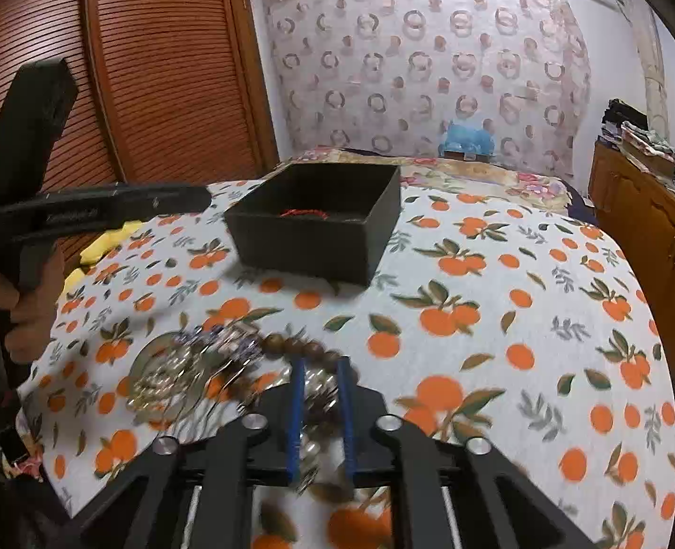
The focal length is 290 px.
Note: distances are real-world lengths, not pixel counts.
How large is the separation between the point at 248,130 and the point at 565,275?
4.645 ft

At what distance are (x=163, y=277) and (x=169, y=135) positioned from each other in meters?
0.887

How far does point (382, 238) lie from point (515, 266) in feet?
0.409

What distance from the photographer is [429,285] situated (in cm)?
22.1

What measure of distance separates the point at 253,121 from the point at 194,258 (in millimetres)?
1253

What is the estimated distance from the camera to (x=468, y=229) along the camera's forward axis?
0.279m

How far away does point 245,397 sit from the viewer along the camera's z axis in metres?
0.161

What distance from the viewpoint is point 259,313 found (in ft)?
0.713

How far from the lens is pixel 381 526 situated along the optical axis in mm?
96

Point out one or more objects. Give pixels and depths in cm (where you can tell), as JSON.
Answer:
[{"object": "orange-print cloth", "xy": [488, 354], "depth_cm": 16.5}, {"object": "box", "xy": [318, 240], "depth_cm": 21.5}, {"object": "brown wooden bead bracelet", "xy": [309, 346]}]

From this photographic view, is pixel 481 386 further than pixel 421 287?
No

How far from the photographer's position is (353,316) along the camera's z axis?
0.673 ft

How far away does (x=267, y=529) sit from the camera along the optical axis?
0.319 feet

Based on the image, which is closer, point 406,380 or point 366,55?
point 406,380

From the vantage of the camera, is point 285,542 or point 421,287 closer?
point 285,542

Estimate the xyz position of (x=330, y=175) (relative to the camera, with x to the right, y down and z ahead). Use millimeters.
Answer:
(-7, -110, 310)

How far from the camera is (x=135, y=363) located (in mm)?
184

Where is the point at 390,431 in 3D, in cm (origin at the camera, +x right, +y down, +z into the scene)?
(1.5, 4.2, 7.0)
